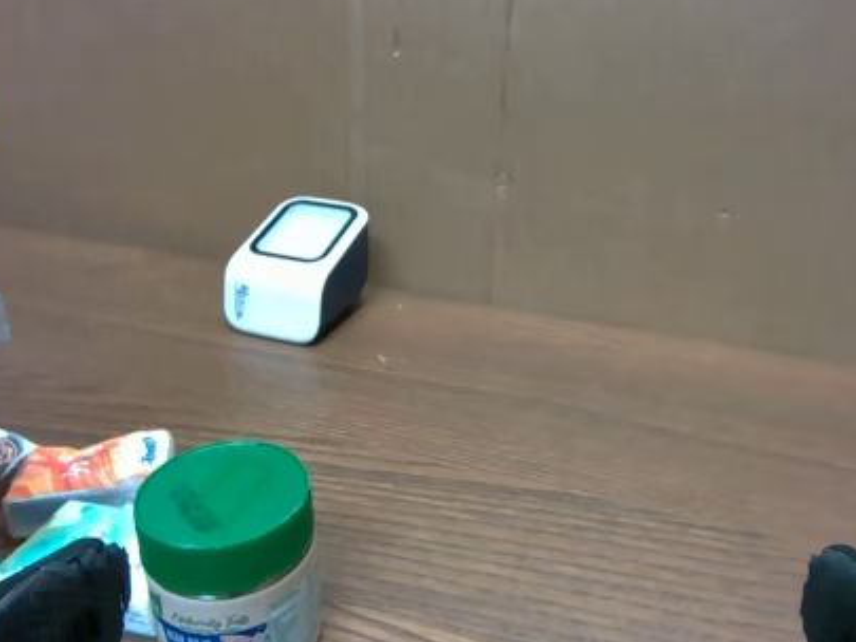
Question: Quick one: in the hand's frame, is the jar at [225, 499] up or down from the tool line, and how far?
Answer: 9.7 cm down

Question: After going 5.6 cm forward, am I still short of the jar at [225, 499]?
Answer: Yep

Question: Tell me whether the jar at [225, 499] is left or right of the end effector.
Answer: Left

